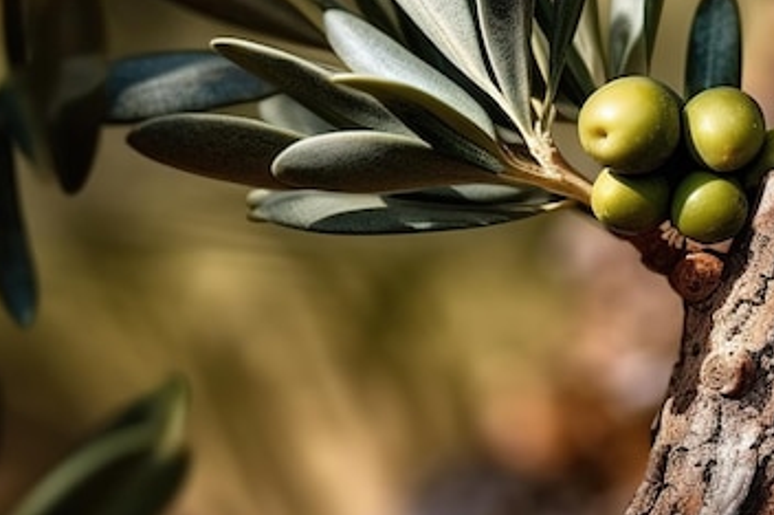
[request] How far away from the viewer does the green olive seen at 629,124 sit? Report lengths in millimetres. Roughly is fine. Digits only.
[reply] 410
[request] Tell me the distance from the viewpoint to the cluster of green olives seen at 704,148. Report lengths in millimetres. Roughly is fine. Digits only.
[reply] 422
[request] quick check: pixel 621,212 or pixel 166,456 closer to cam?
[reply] pixel 621,212
